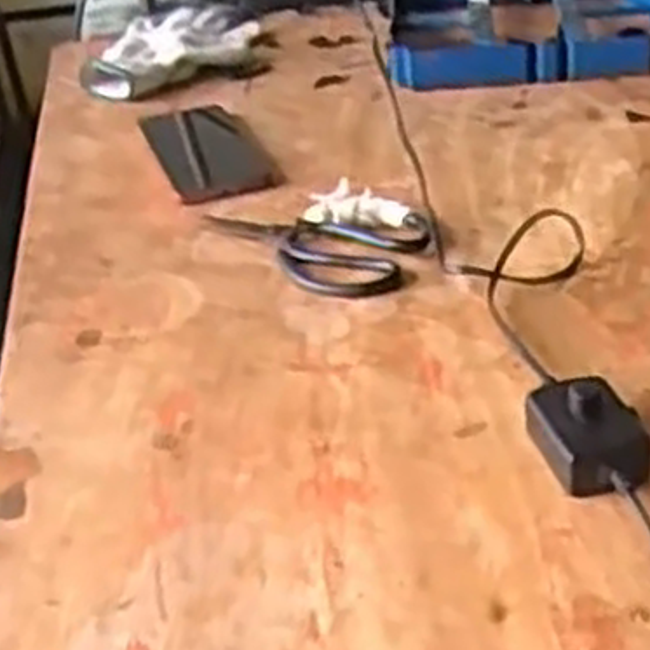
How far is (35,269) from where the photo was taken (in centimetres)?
97.3

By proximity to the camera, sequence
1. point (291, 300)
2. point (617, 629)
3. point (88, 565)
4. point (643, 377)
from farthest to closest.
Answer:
point (291, 300), point (643, 377), point (88, 565), point (617, 629)

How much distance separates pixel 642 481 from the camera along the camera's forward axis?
0.672 meters

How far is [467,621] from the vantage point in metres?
0.602

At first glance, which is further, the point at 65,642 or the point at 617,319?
the point at 617,319

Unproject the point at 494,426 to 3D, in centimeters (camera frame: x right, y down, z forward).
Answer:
(9.7, 5.8, 73.2)

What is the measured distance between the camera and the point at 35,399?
820mm

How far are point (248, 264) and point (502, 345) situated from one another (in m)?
0.221

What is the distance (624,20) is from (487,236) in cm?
41.9

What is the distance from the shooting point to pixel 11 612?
653 mm

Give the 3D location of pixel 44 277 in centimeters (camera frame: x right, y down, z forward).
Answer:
(-19.7, -3.1, 96.0)

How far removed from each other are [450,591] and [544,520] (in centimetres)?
7.0

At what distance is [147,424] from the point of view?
78.0 cm

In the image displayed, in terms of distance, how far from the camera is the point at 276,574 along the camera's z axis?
65.0 cm

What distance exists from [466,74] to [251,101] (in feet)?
0.637

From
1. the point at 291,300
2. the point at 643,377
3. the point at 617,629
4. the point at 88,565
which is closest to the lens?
the point at 617,629

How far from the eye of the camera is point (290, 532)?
67.5 centimetres

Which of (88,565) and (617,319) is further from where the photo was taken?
(617,319)

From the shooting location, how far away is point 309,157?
43.67 inches

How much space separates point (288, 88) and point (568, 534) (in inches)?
26.80

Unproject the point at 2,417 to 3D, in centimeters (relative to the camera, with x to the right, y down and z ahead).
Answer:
(-19.4, 5.8, 81.3)

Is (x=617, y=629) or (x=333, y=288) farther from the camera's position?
(x=333, y=288)

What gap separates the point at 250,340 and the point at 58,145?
0.397 meters
